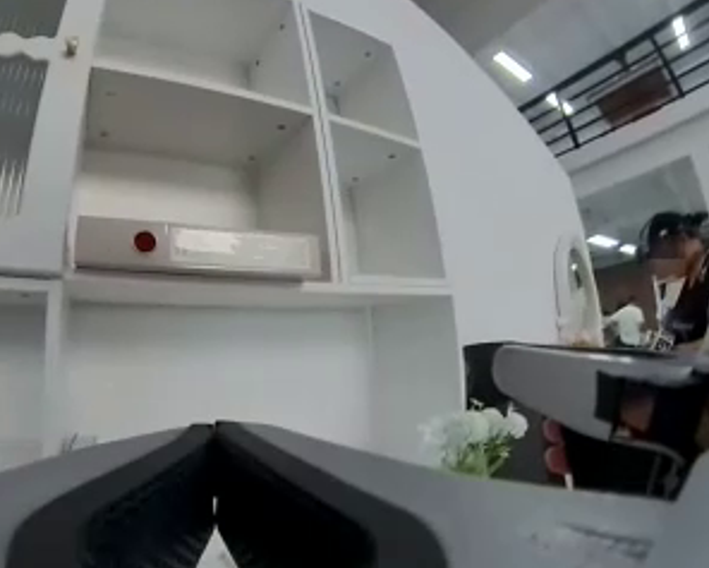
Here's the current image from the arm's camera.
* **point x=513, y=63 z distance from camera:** 175.2 inches
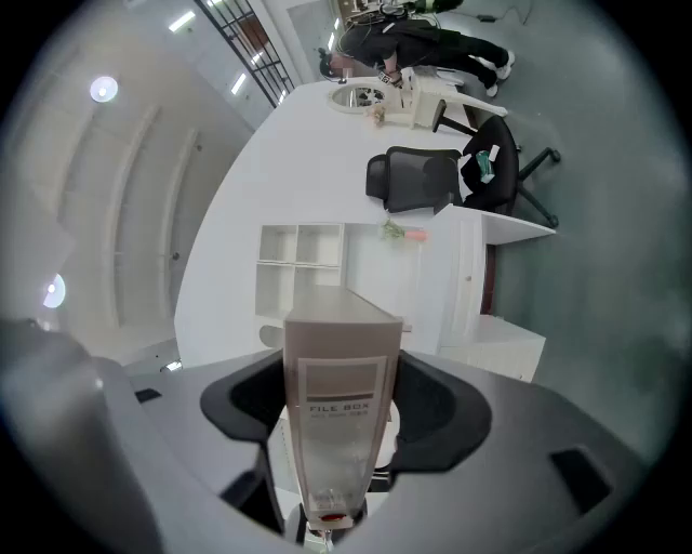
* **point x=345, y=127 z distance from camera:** 50.7 inches
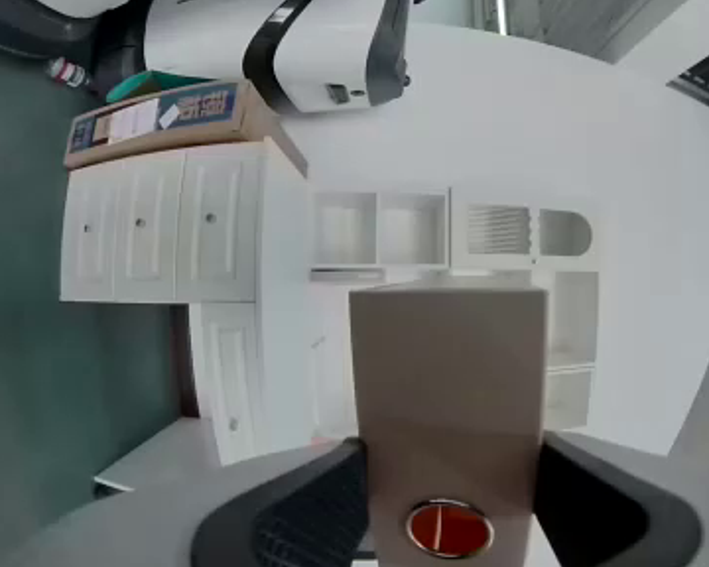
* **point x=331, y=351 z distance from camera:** 52.2 inches
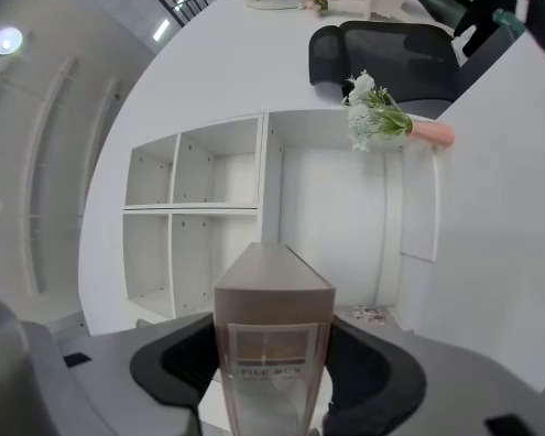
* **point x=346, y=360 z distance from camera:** 2.2 inches
